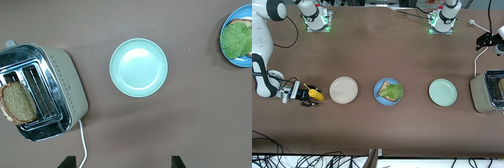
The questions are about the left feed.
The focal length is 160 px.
Question: Forward distance along the gripper's axis, fingertips to the toaster slice seen at (16, 102)?
a. 38.7 cm
b. 23.4 cm
c. 64.1 cm
d. 106.2 cm
Answer: b.

Question: Which way is the toaster slice seen at (16, 102) from the gripper, left or right?
a. right
b. left
Answer: b.

Question: Looking at the wrist camera feed, what's the up/down separation between the toaster slice seen at (16, 102) and the gripper's pointing line?
a. down 2.9 cm
b. up 2.9 cm
Answer: b.

